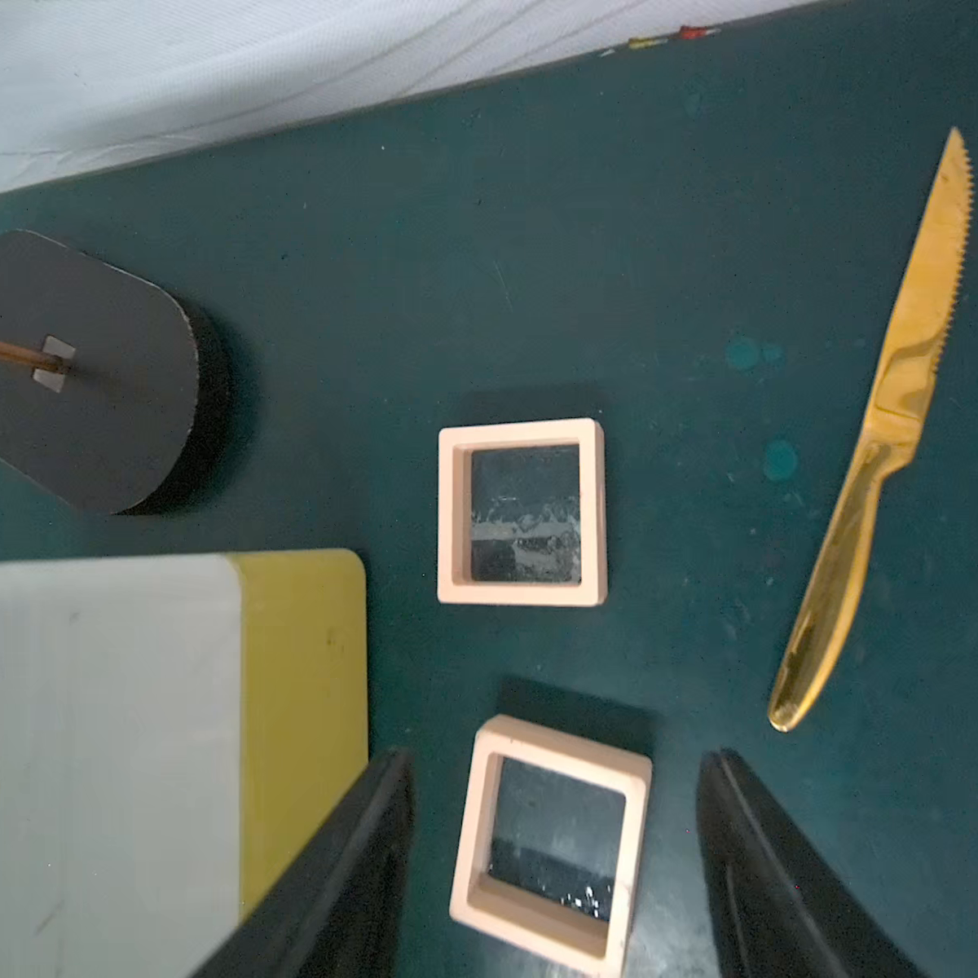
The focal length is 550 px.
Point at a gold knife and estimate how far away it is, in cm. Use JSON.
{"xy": [877, 441], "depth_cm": 20.8}
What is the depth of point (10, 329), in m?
0.328
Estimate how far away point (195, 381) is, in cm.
28.2
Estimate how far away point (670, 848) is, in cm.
21.5
